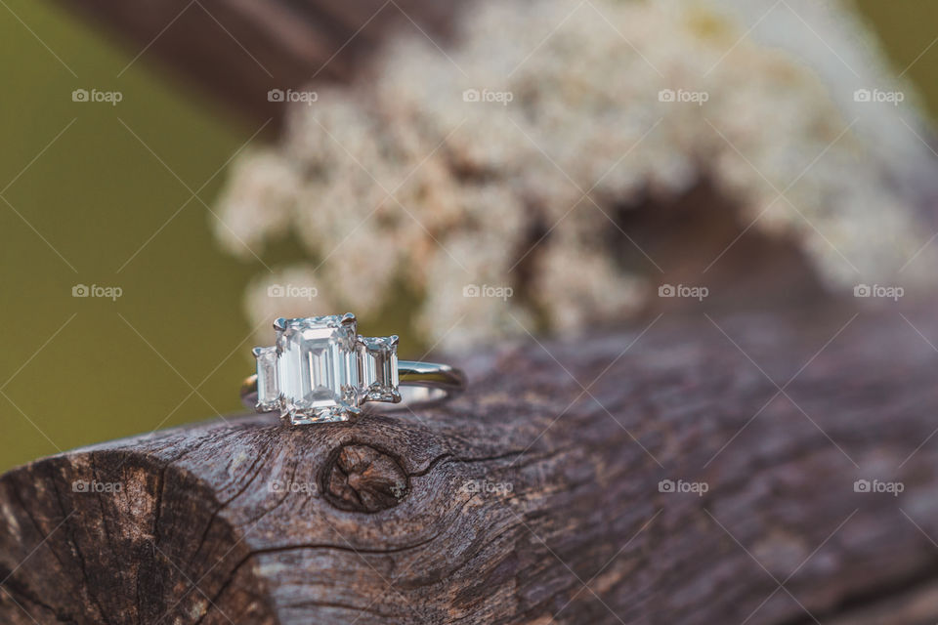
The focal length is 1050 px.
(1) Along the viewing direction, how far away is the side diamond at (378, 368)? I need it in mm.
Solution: Looks like 99 mm.
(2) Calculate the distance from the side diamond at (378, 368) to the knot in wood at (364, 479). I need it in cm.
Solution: roughly 1.6 cm
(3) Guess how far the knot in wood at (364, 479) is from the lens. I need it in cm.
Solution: Estimated at 8.6 cm.
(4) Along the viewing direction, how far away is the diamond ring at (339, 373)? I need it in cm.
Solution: The camera is 9.5 cm from the diamond ring at (339, 373).
